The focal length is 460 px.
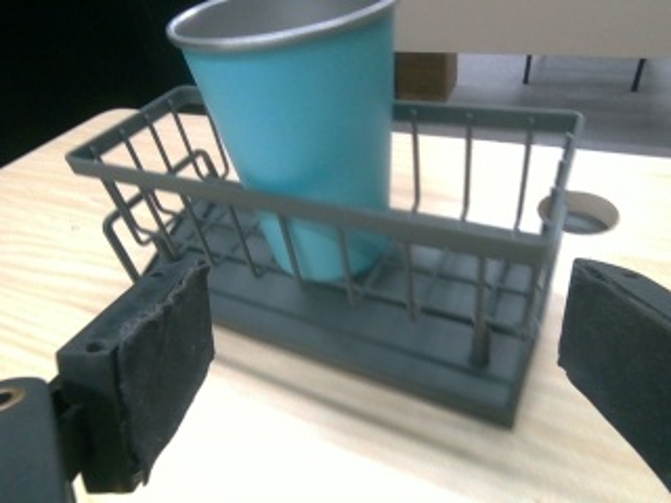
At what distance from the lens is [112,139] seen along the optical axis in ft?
0.821

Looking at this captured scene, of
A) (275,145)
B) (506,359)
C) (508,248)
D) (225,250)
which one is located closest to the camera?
(508,248)

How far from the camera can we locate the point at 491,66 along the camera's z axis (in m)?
2.062

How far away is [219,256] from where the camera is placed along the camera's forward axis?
0.279 meters

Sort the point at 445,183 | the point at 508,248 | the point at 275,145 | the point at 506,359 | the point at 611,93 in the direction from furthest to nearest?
the point at 611,93 → the point at 445,183 → the point at 506,359 → the point at 275,145 → the point at 508,248

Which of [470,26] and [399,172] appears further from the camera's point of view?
[470,26]

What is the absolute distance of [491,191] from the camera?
0.333m

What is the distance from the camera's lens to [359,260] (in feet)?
0.701

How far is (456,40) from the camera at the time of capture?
4.707ft

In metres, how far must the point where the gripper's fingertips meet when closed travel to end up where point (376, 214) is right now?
0.048

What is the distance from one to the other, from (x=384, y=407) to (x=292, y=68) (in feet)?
0.505

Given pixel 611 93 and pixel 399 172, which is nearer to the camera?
pixel 399 172

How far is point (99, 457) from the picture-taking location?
0.065 metres

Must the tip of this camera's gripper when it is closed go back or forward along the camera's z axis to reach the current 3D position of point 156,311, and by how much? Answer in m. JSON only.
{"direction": "back", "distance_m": 0.046}

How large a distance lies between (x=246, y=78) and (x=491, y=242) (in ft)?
0.304

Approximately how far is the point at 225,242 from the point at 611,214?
249mm

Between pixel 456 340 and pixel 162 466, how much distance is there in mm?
147

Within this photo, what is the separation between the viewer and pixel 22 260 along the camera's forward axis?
350 millimetres

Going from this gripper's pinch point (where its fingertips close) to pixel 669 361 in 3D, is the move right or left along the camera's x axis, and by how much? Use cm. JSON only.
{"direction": "right", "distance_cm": 4.0}

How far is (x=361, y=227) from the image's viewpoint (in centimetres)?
16.3

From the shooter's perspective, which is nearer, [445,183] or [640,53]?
[445,183]

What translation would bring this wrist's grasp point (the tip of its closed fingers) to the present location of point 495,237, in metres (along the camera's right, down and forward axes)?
(0.038, -0.011, 0.026)

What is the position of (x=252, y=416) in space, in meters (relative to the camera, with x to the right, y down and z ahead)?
(-0.040, 0.080, 0.222)

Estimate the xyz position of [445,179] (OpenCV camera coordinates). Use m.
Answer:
(0.086, -0.056, 0.353)

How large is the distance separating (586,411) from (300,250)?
14.5cm

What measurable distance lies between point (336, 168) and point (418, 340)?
9.4 centimetres

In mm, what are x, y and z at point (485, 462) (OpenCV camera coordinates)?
(63, 88, 189)
